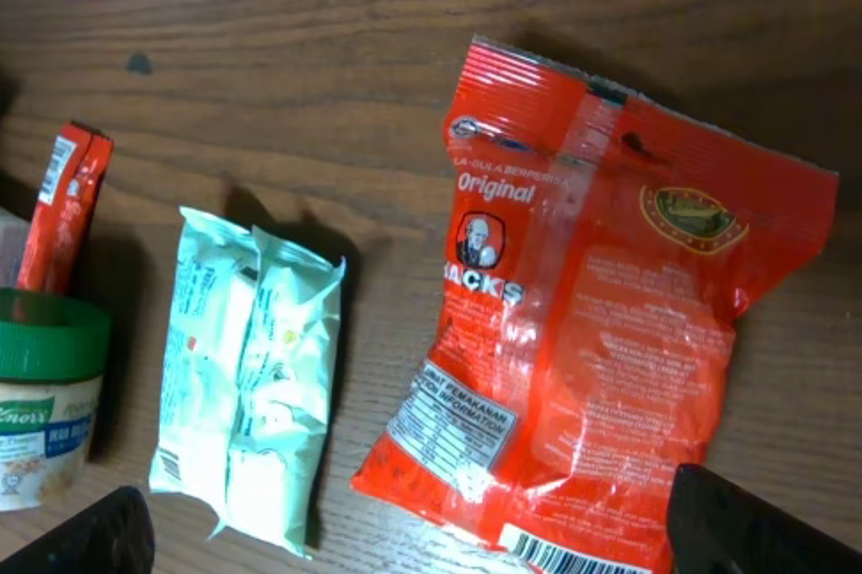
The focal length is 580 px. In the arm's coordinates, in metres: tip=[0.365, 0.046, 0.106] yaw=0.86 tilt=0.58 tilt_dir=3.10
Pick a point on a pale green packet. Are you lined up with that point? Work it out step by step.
Pale green packet: at (256, 294)
Spot straight below the gripper: (501, 439)
Gap right in the image ≈ -0.092 m
Gap up in the image ≈ 0.044 m
Image right, in the arm's axes = (cos(yaw), sin(yaw)) = (cos(0.86), sin(0.86)) = (0.652, 0.758)
Image up, in the arm's axes = (-sin(yaw), cos(yaw)) = (-0.758, 0.652)
Move = gap right · image right + gap up · image up = -0.092 · (0.652, 0.758) + 0.044 · (-0.758, 0.652) = (-0.093, -0.041) m
Goal = tip + move = (0.365, 0.046) + (-0.093, -0.041) = (0.272, 0.005) m
Length of the move = √((-0.093)² + (-0.041)²) = 0.102 m
Lined up (within 0.02 m)? 0.102 ≥ 0.02, so no
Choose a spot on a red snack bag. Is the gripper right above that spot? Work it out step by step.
Red snack bag: at (635, 220)
Spot straight below the gripper: (501, 439)
Gap right in the image ≈ 0.037 m
Gap up in the image ≈ 0.062 m
Image right, in the arm's axes = (cos(yaw), sin(yaw)) = (cos(0.86), sin(0.86)) = (0.652, 0.758)
Image up, in the arm's axes = (-sin(yaw), cos(yaw)) = (-0.758, 0.652)
Move = gap right · image right + gap up · image up = 0.037 · (0.652, 0.758) + 0.062 · (-0.758, 0.652) = (-0.023, 0.068) m
Goal = tip + move = (0.365, 0.046) + (-0.023, 0.068) = (0.342, 0.114) m
Length of the move = √((-0.023)² + 0.068²) = 0.072 m
Lined up (within 0.02 m)? 0.072 ≥ 0.02, so no
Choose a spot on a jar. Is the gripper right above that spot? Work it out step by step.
Jar: at (20, 342)
Spot straight below the gripper: (501, 439)
Gap right in the image ≈ -0.187 m
Gap up in the image ≈ 0.026 m
Image right, in the arm's axes = (cos(yaw), sin(yaw)) = (cos(0.86), sin(0.86)) = (0.652, 0.758)
Image up, in the arm's axes = (-sin(yaw), cos(yaw)) = (-0.758, 0.652)
Move = gap right · image right + gap up · image up = -0.187 · (0.652, 0.758) + 0.026 · (-0.758, 0.652) = (-0.142, -0.125) m
Goal = tip + move = (0.365, 0.046) + (-0.142, -0.125) = (0.223, -0.079) m
Length of the move = √((-0.142)² + (-0.125)²) = 0.189 m
Lined up (within 0.02 m)? 0.189 ≥ 0.02, so no
